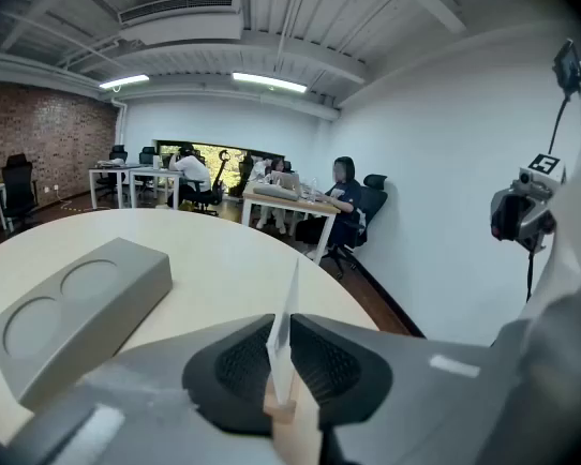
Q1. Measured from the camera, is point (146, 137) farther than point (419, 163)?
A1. Yes

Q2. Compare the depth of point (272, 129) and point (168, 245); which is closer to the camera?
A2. point (168, 245)

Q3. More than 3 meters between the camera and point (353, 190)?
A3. No

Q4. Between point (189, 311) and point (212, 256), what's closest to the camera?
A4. point (189, 311)

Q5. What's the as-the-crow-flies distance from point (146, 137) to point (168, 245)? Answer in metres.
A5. 4.36

